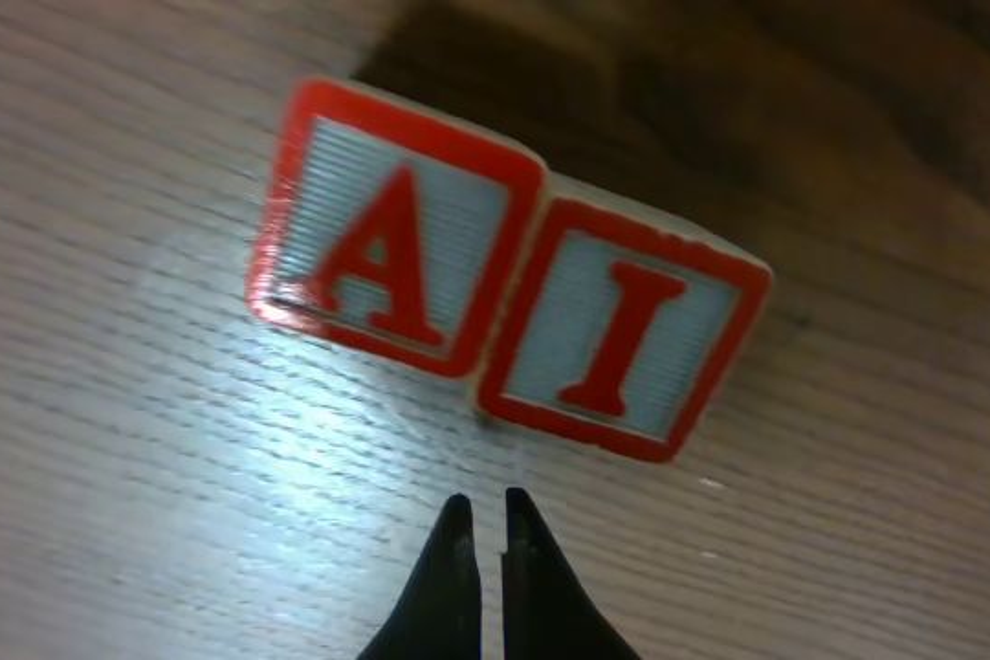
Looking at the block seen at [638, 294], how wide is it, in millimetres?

29 millimetres.

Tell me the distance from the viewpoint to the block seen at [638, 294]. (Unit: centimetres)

7.1 centimetres.

